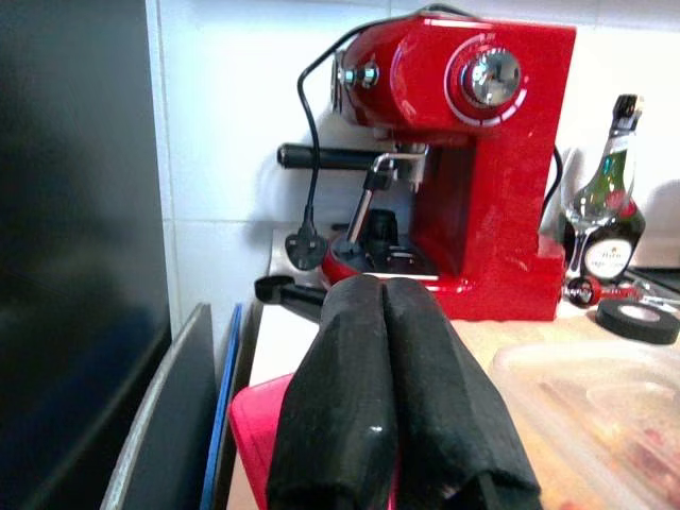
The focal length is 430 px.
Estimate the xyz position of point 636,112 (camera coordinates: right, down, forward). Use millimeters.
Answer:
(355, -175, 518)

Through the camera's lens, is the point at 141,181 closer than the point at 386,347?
No

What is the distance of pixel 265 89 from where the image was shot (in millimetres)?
534

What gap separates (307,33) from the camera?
0.518 m

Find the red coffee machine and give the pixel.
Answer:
(468, 159)

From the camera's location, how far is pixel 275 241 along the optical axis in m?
0.583

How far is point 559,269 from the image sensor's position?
0.437 m

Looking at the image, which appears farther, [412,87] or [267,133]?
[267,133]

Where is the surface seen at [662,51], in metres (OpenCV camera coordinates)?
(0.423, -0.272, 0.568)

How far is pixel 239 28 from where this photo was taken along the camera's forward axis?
50.8 centimetres

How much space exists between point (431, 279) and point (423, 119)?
160 mm

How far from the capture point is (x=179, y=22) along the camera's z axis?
19.63 inches

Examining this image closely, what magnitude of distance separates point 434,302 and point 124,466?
320 mm

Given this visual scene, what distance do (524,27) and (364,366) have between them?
392mm

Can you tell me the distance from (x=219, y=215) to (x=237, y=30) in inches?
8.99

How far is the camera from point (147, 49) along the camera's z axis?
1.632 feet

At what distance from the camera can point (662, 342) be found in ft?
1.362

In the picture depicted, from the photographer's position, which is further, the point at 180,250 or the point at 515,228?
the point at 180,250
